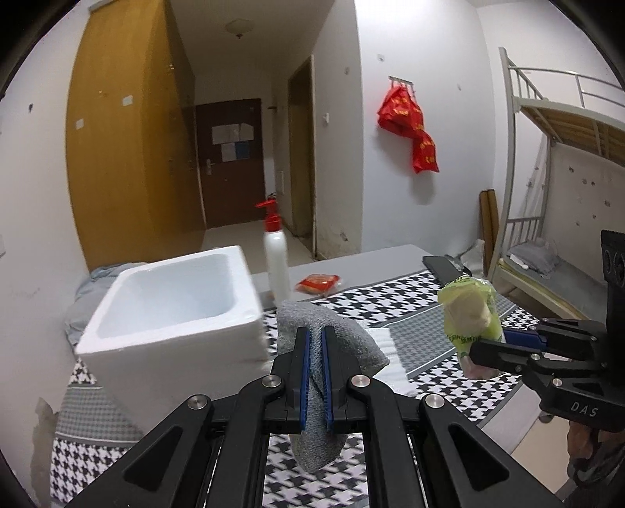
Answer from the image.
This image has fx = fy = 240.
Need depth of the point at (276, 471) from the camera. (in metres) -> Estimated at 0.184 m.
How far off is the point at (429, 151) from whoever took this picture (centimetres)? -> Approximately 130.9 cm.
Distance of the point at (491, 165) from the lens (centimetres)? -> Estimated at 169.9 cm.
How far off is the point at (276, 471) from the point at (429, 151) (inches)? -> Somewhere around 67.2 in.
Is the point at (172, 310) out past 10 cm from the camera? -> Yes
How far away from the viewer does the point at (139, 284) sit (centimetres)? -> Maybe 25.6 cm.
